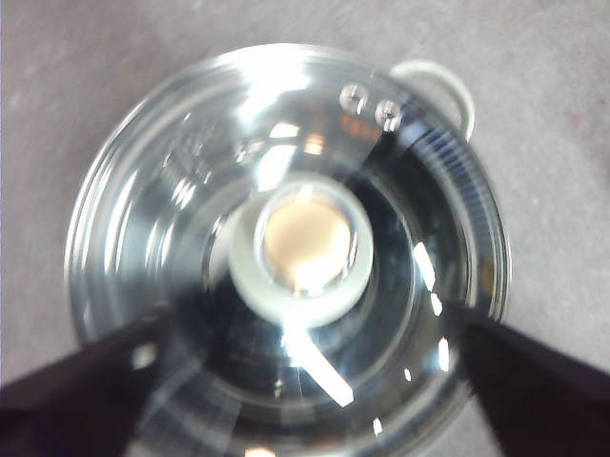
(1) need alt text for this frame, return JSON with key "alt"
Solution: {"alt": "Top-down view of a shiny metal pot lid with a pale round knob, on a grey surface"}
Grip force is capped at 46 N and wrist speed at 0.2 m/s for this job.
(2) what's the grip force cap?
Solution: 46 N
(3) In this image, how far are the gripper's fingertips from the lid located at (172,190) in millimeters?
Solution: 184 mm
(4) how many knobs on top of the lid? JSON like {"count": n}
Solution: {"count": 1}
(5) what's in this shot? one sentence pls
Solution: A shiny, round metal pot with a lid and a pale knob sits on a grey speckled surface, with blurry dark gripper fingers at the bottom corners.
